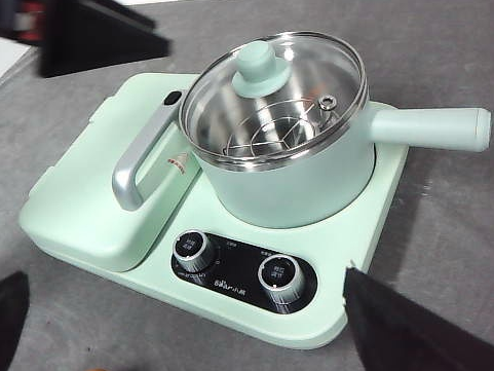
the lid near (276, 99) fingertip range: 277 millimetres
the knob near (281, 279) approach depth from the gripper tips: 199 millimetres
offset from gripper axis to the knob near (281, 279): 73 millimetres right and 132 millimetres down
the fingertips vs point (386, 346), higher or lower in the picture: higher
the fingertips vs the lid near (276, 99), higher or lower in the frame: lower
